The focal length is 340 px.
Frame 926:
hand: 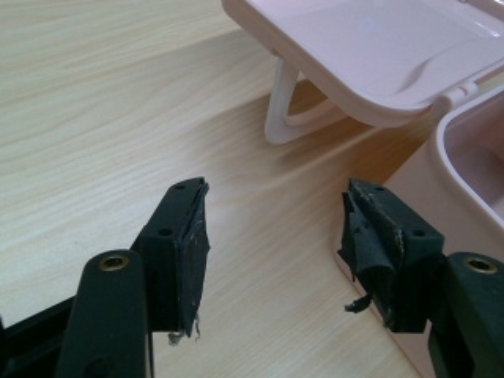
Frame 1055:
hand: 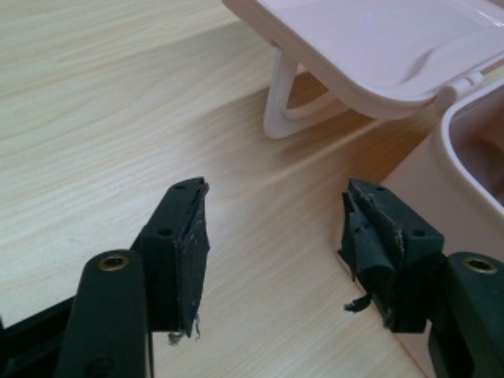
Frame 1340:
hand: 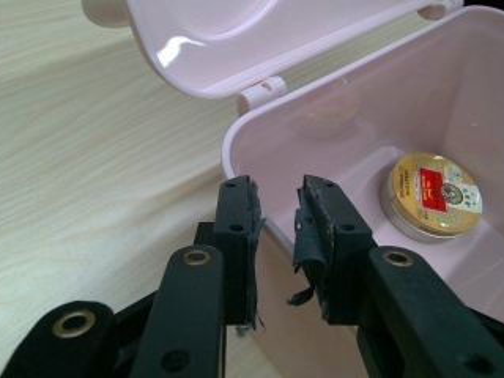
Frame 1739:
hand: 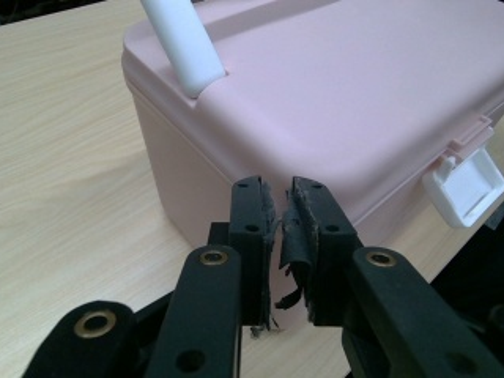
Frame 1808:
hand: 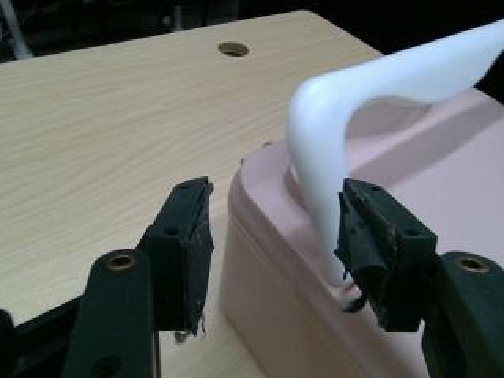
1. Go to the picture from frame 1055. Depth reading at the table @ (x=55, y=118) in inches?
9.9 inches, roughly.
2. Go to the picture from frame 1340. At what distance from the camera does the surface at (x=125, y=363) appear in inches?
The depth is 2.4 inches.
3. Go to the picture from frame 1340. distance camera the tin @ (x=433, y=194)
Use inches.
It's 10.0 inches away.
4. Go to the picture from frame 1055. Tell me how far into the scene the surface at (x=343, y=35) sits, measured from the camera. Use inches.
It's about 8.4 inches away.
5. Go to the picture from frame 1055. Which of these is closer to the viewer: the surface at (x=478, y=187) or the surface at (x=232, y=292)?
The surface at (x=478, y=187) is closest.
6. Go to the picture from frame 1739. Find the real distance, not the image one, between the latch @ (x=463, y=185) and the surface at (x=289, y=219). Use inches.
Approximately 5.3 inches.
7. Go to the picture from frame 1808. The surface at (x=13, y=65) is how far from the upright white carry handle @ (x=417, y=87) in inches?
approx 19.6 inches
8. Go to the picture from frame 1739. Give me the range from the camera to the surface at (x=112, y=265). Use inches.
About 9.8 inches from the camera.
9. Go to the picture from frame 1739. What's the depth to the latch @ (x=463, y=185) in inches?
That's 7.1 inches.
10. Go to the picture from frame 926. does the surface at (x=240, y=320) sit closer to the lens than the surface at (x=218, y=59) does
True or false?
True.
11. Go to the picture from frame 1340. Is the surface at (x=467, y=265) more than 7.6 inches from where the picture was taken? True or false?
True.
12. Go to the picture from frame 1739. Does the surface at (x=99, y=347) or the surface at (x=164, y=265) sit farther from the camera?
Farther: the surface at (x=164, y=265)
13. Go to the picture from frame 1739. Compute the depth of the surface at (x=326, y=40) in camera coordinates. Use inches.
It's roughly 6.7 inches from the lens.
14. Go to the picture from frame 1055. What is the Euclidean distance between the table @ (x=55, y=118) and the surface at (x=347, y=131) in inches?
Close to 9.1 inches.
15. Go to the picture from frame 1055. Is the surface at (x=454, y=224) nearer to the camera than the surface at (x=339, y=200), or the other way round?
The surface at (x=454, y=224) is nearer.
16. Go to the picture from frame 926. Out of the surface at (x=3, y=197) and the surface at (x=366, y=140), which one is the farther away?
The surface at (x=366, y=140) is the more distant one.
